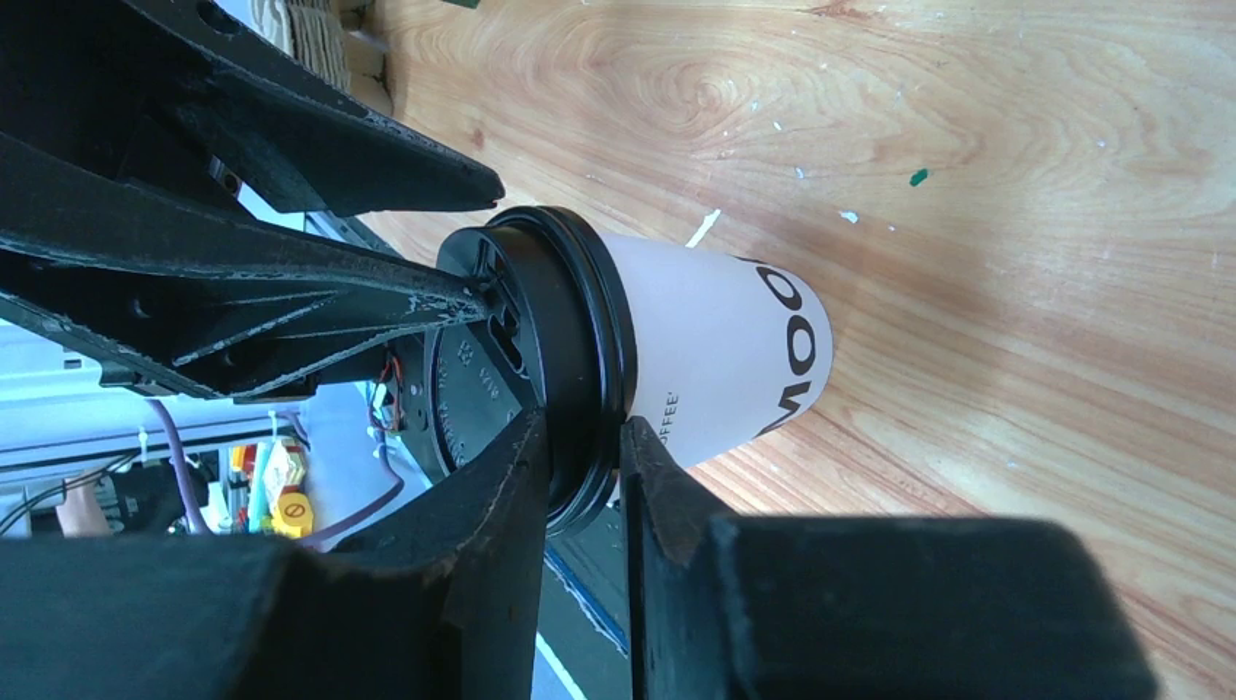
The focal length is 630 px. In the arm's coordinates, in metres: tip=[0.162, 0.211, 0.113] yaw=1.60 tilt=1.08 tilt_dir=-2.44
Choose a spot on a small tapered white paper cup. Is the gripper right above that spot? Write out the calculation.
Small tapered white paper cup: at (714, 365)
Spot straight below the gripper: (743, 391)
Error right in the image ~ 0.006 m, ignoring height (the point only appears left of the landing spot because of the viewpoint)
Error up in the image ~ 0.010 m
Image right, in the arm's axes = (cos(yaw), sin(yaw)) = (cos(1.60), sin(1.60)) = (-0.029, 1.000)
Image up, in the arm's axes = (-sin(yaw), cos(yaw)) = (-1.000, -0.029)
Move = error right * image right + error up * image up = 0.006 * (-0.029, 1.000) + 0.010 * (-1.000, -0.029) = (-0.010, 0.006) m
New position = tip + move = (0.162, 0.211) + (-0.010, 0.006) = (0.152, 0.217) m
Distance to move = sqrt((-0.010)**2 + 0.006**2) = 0.012 m
Lined up (within 0.02 m)? 0.012 < 0.02, so yes
